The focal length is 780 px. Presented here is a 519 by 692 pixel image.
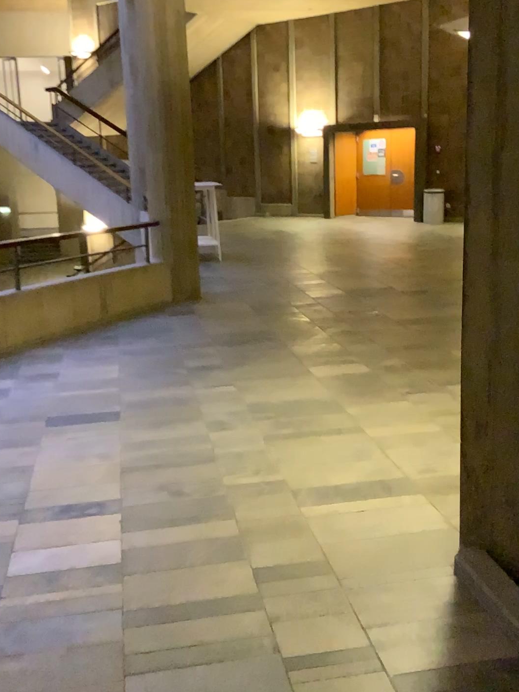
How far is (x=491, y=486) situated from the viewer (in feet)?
9.93

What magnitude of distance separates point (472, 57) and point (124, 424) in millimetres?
3017

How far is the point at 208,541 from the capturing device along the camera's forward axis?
10.9 ft

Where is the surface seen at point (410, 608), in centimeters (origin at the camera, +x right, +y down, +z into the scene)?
(53, 92, 281)

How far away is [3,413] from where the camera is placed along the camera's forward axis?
5.04 metres

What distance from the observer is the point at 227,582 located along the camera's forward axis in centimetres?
302

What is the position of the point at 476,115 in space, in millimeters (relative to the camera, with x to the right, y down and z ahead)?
(772, -817, 2725)

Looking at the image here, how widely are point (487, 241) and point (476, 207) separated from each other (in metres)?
0.13

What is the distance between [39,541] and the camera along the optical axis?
3.38 meters

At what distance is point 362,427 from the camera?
457 cm

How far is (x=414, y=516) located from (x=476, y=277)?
1.17 metres

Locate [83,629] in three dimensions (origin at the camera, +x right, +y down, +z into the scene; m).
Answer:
(-0.61, 0.98, 2.76)

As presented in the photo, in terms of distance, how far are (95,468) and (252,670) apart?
1.85 metres

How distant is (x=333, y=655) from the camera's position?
2.57m

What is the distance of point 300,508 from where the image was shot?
3.61 metres

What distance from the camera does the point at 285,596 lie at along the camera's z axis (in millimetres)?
2913
